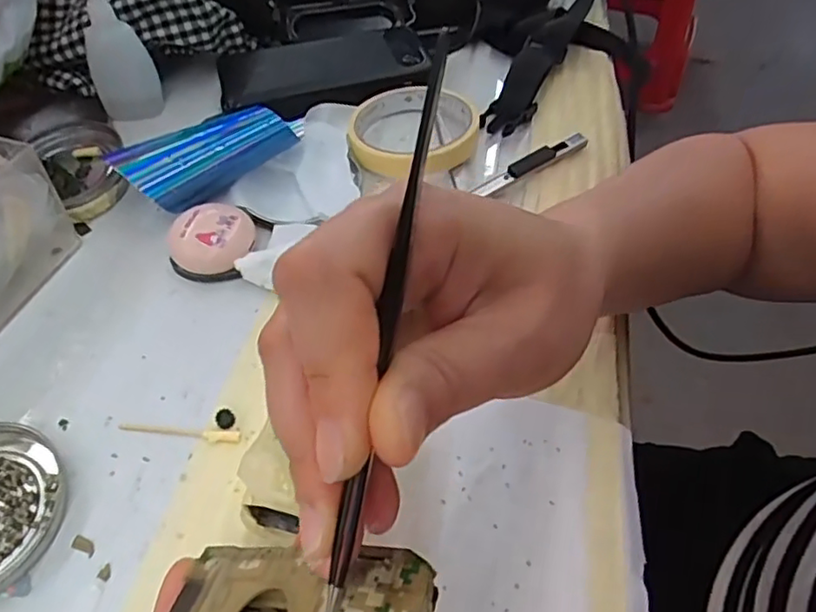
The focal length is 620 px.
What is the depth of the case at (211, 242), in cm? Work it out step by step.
Edges: (167, 240), (255, 240)
True size ≈ 5.1 cm
Size in the image = 255 - 167 = 88 px
Depth = focal length * true size / size in the image = 620 * 5.1 / 88 = 35.9 cm
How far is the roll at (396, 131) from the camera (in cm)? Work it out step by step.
Edges: (348, 131), (479, 131)
True size ≈ 9.0 cm
Size in the image = 479 - 348 = 131 px
Depth = focal length * true size / size in the image = 620 * 9.0 / 131 = 42.6 cm
